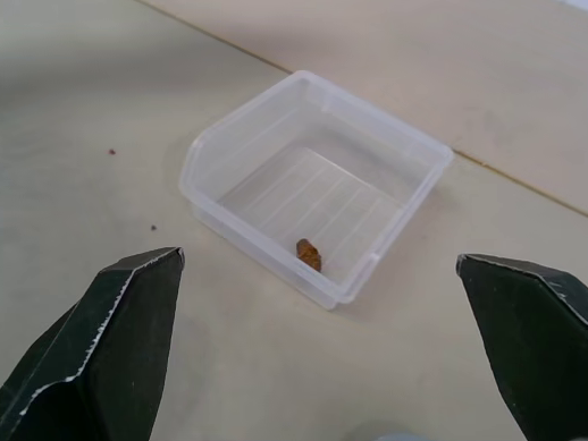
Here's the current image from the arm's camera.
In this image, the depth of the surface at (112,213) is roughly 21.6 centimeters.
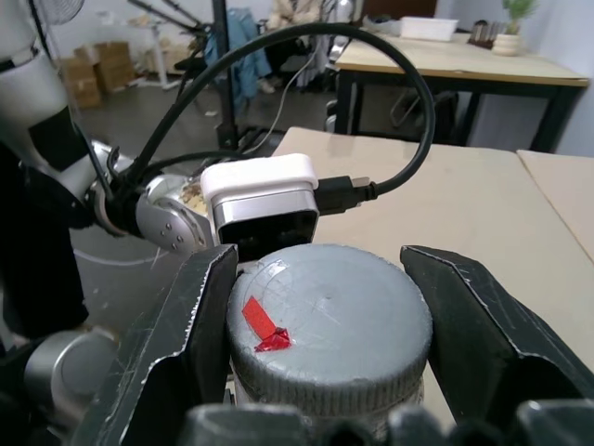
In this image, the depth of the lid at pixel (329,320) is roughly 7.7 centimeters.
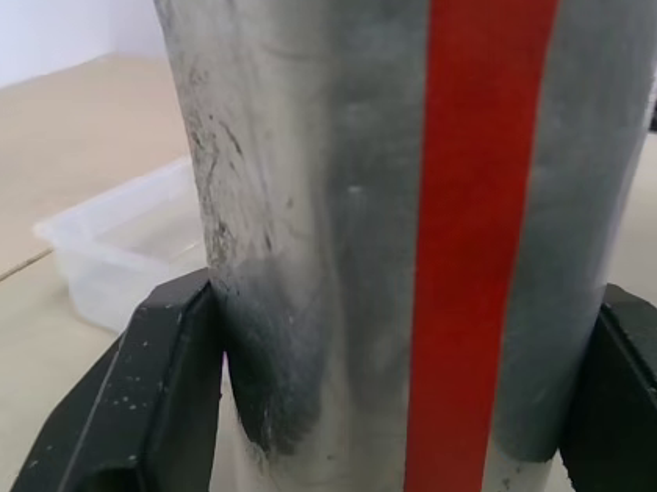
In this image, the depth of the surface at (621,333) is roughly 7.4 centimeters.
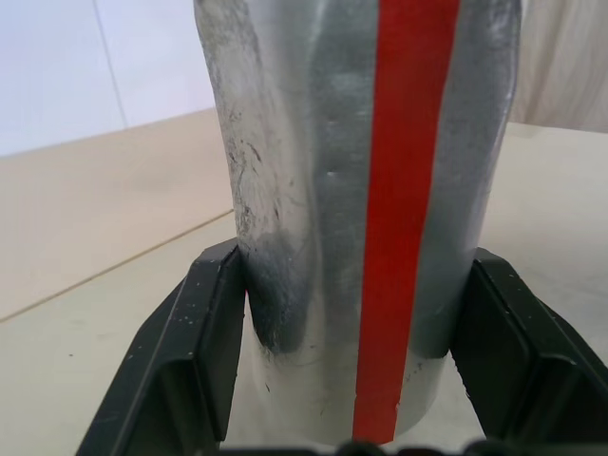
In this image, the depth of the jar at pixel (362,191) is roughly 5.9 centimeters.
